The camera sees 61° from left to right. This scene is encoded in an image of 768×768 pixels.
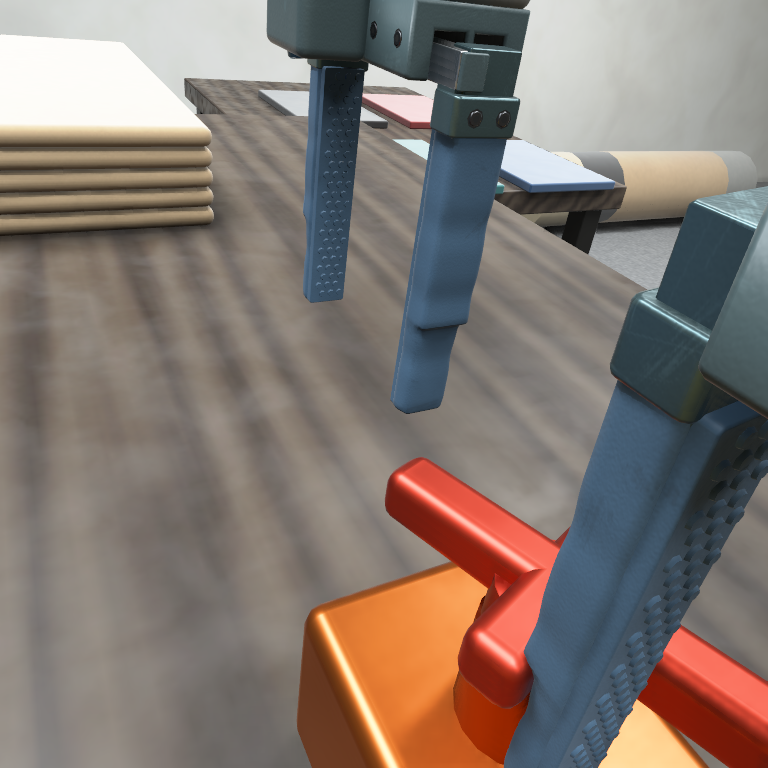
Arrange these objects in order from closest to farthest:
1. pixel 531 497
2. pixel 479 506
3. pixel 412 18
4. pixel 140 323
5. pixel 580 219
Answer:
pixel 479 506 < pixel 412 18 < pixel 531 497 < pixel 140 323 < pixel 580 219

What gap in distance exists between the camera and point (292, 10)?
0.613 feet

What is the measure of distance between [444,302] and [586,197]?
1.256m

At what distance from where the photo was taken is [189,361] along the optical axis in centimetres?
37.7

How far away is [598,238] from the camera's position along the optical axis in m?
3.003

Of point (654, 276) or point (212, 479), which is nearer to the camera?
point (212, 479)

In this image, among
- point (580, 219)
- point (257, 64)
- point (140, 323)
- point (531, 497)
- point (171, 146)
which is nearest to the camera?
point (531, 497)

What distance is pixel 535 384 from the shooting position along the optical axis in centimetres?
40.1

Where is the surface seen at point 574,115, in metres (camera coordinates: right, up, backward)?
(0.986, 1.389, -3.391)

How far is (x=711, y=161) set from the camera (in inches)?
125.57

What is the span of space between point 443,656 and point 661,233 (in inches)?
133.29

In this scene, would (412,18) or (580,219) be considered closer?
(412,18)

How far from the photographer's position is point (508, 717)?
138mm

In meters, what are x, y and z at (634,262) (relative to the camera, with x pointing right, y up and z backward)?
(1.068, 0.518, -2.795)

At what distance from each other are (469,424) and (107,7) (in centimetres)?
251.9

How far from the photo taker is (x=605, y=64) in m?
3.307

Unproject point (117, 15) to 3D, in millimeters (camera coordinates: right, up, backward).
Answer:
(-928, 1283, -2282)

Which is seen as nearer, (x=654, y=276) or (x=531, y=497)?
(x=531, y=497)

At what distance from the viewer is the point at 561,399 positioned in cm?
39.0

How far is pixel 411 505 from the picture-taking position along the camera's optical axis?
0.148 m

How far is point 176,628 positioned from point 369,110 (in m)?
1.698

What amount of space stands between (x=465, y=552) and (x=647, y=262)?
2949 mm

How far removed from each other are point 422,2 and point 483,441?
0.222m
